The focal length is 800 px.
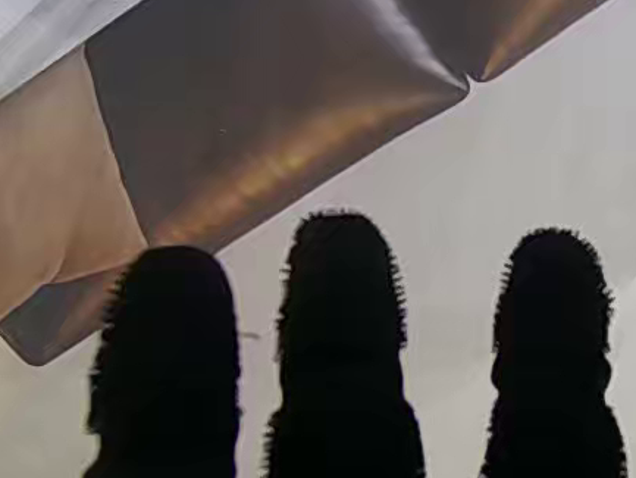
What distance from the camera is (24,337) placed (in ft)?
2.202

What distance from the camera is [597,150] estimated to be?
0.594 meters

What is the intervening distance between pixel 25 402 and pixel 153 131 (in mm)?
232

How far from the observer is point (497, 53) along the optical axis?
0.592 m

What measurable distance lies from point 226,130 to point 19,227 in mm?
168

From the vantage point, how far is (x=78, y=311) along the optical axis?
0.663 metres

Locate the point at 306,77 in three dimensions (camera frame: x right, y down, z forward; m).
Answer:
(-0.004, -0.118, 0.612)

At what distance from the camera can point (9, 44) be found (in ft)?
1.699

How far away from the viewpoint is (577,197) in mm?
601

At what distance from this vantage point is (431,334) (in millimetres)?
631

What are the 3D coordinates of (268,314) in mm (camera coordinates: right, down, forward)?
(-33, 58, 644)

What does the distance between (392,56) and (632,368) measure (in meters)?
0.312

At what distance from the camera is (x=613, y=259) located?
0.605 metres

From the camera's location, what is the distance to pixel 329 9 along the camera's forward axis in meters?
0.603

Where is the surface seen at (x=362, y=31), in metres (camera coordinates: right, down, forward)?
(0.036, -0.152, 0.602)
